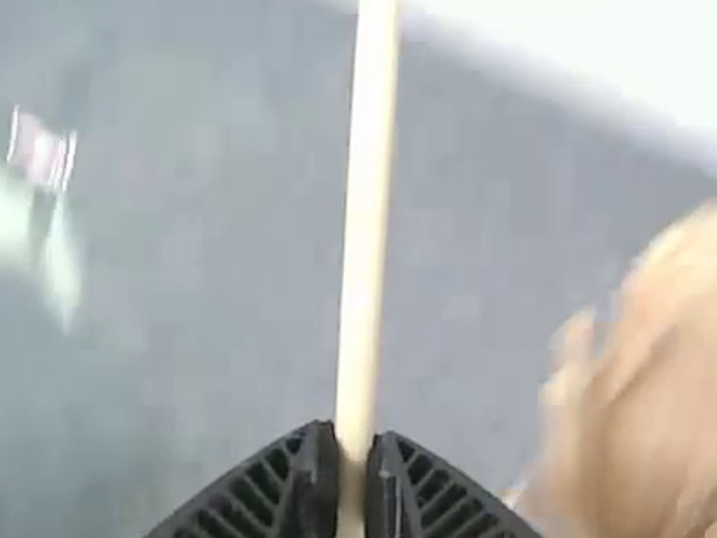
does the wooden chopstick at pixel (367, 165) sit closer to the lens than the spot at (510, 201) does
Yes
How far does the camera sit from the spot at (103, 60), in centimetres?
48.2
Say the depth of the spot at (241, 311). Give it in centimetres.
39.5
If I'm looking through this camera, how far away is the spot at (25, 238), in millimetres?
412
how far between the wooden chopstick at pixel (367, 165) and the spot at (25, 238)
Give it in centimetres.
34.0
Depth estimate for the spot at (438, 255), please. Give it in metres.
0.419
